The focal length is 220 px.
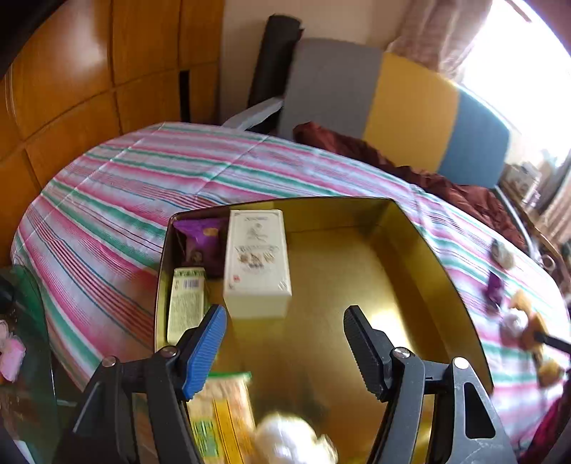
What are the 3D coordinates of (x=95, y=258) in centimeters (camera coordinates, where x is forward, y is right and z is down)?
(21.2, -25.1, 1.3)

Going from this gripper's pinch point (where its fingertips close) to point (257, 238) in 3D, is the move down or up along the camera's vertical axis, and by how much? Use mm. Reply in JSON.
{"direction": "up", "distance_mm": 45}

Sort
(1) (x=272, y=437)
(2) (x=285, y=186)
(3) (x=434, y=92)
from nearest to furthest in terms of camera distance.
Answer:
(1) (x=272, y=437), (2) (x=285, y=186), (3) (x=434, y=92)

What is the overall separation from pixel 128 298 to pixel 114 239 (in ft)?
0.343

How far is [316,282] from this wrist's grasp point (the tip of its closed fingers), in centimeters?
10.7

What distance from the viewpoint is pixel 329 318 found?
206 millimetres

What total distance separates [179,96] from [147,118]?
9.06 inches

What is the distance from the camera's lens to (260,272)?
17.2cm

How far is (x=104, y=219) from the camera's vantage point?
255 mm

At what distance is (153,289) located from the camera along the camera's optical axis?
20.3 centimetres

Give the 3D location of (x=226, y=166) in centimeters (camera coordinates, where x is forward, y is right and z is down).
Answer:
(36.3, -10.4, -14.9)

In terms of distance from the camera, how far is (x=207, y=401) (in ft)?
0.410

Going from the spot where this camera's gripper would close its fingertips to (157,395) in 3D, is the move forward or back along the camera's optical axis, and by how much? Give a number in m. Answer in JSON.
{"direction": "back", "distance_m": 0.081}

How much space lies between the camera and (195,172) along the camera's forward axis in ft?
1.131

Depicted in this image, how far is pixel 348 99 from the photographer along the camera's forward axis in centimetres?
72.7

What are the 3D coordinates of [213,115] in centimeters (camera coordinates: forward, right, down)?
(108.9, -42.5, -80.3)

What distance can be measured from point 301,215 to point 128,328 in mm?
229

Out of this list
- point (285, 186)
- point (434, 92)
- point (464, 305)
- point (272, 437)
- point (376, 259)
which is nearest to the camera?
point (272, 437)

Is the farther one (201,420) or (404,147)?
(404,147)

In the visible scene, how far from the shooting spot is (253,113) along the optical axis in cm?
63.6

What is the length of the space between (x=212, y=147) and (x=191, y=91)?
29.62 inches

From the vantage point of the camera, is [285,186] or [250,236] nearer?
[250,236]

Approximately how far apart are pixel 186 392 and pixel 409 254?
0.881 feet

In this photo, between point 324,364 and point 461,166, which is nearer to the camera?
point 324,364

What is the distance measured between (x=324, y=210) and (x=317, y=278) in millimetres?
81

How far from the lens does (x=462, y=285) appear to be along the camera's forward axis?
0.247m

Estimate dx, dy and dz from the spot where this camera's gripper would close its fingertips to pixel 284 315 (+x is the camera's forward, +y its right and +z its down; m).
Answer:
(0.073, 0.001, 0.029)
